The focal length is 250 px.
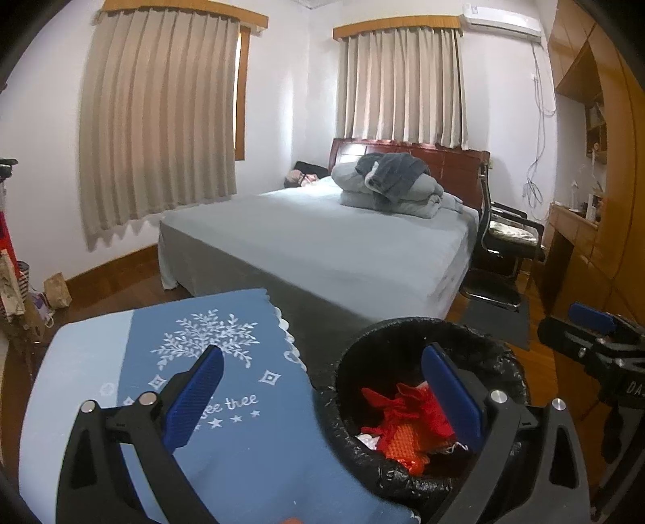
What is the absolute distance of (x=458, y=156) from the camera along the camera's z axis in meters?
1.867

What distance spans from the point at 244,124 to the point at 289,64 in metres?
1.120

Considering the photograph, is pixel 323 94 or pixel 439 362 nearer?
pixel 439 362

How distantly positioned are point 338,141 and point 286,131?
2.194 ft

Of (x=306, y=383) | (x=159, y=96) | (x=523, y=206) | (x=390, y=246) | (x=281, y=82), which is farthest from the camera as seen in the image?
(x=281, y=82)

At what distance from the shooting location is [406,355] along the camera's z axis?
443mm

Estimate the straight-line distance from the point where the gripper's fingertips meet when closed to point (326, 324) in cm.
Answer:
58.6

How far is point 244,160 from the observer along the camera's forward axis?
236.6 centimetres

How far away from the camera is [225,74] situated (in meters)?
1.660

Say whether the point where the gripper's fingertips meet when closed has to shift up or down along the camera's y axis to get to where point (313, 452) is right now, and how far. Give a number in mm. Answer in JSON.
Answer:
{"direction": "down", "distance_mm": 177}

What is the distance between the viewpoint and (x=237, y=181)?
239.5cm

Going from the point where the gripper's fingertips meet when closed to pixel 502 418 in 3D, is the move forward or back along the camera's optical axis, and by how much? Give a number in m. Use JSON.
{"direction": "back", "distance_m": 0.077}

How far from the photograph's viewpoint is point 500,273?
5.473 ft

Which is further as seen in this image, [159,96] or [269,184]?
[269,184]

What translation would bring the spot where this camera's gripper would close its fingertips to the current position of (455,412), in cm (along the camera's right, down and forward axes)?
(5.3, 2.0, -5.4)

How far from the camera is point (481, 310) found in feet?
4.360

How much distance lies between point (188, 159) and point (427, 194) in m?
1.961

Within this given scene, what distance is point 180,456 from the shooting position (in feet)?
0.676

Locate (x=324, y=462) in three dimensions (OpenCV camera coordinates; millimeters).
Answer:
(2, 219, 226)

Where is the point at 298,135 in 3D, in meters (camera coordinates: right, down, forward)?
(-0.310, -1.807, 2.841)

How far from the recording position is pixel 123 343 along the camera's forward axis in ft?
1.188

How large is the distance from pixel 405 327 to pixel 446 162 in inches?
85.42

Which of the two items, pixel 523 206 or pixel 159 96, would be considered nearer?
pixel 159 96

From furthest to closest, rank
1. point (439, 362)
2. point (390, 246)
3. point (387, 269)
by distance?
point (390, 246) → point (387, 269) → point (439, 362)

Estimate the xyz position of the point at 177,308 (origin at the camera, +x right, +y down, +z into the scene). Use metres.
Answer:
(-0.323, 0.076, 0.478)

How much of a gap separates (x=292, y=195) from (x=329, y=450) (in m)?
1.961

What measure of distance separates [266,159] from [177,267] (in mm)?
1767
